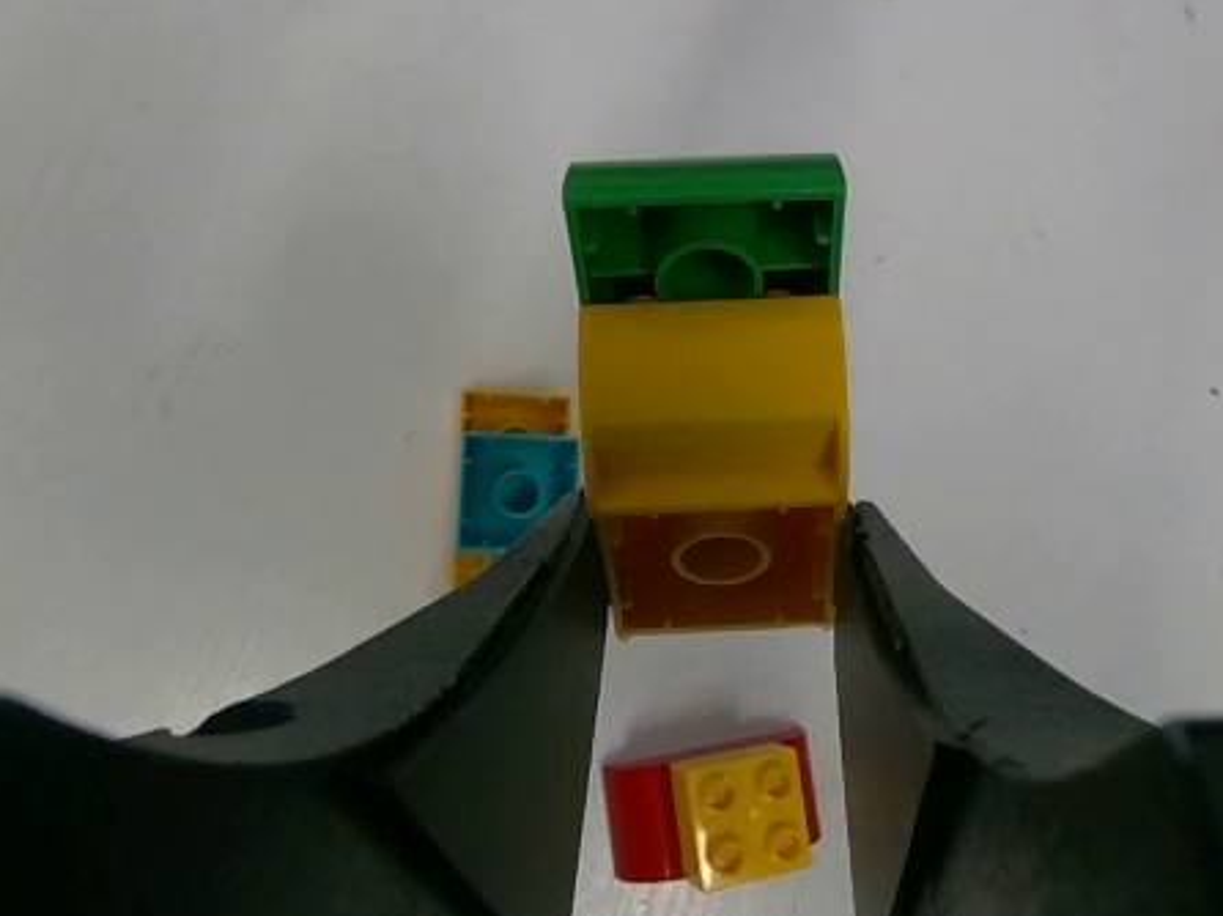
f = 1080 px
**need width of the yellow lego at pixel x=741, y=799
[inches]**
1.4 inches

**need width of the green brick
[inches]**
0.7 inches

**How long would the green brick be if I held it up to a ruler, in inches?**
1.2 inches

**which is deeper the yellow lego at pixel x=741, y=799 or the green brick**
the yellow lego

